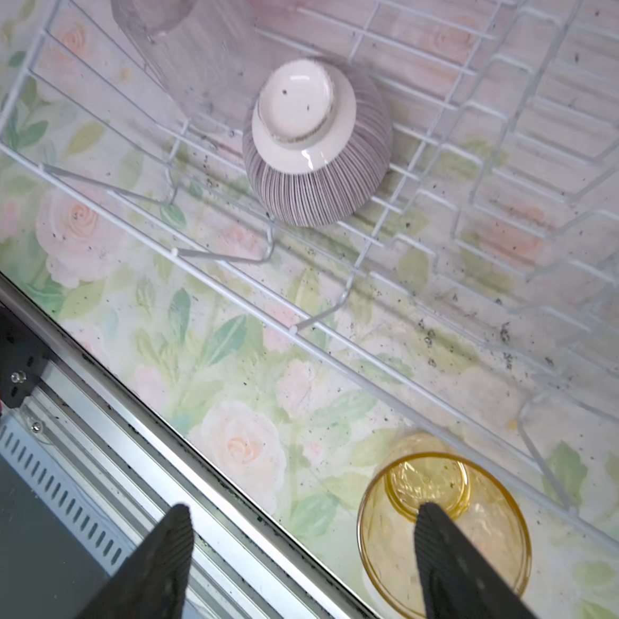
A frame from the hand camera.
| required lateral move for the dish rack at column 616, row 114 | right |
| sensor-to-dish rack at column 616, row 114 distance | 248 mm |
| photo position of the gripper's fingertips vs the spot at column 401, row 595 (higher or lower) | higher |
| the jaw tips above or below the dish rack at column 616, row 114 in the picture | below |
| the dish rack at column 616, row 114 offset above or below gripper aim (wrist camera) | up by 96 mm |
